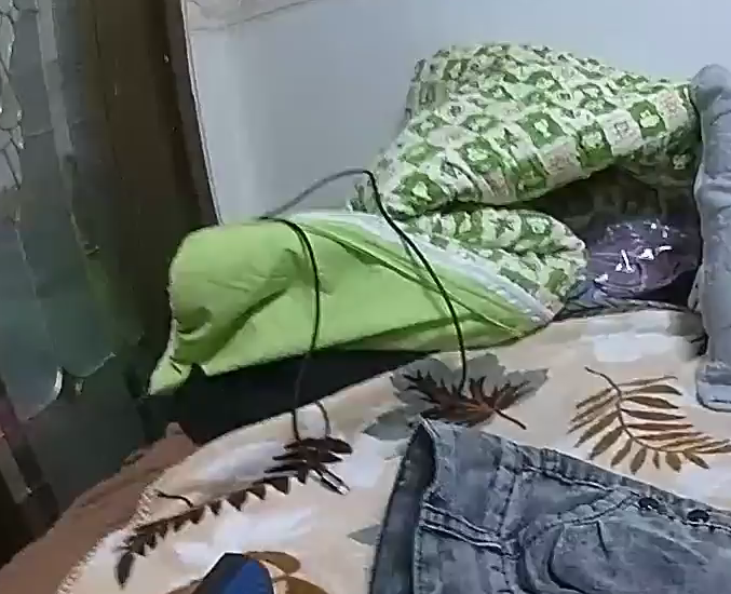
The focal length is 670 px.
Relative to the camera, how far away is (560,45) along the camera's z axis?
0.940m

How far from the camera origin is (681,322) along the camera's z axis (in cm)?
64.6

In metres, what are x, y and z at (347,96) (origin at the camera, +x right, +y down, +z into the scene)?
(-0.045, -0.350, 1.134)

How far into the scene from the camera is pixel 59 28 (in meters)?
0.913

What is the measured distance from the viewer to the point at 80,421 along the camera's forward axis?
0.965 m

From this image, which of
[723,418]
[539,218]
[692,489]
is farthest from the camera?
[539,218]

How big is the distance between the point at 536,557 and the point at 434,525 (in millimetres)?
62

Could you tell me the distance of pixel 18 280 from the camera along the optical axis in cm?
88.0

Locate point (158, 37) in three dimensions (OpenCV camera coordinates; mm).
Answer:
(-397, -464, 1100)

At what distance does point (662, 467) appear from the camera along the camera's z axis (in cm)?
45.3

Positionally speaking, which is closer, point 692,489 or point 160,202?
point 692,489

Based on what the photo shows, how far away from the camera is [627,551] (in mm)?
323

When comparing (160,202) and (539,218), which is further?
(160,202)

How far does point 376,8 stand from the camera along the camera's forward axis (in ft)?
3.462

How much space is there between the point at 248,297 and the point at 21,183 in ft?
1.646

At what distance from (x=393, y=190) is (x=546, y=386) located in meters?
0.247

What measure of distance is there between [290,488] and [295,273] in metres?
0.205

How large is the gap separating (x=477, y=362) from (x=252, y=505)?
265 mm

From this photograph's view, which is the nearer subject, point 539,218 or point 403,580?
point 403,580

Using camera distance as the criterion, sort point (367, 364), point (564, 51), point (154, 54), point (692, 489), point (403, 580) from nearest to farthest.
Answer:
point (403, 580) → point (692, 489) → point (367, 364) → point (564, 51) → point (154, 54)

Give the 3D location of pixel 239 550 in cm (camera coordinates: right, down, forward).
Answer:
(-10.1, 18.0, 45.9)

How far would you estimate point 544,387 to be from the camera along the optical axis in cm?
60.2

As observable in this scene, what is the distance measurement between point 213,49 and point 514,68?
62.4 centimetres
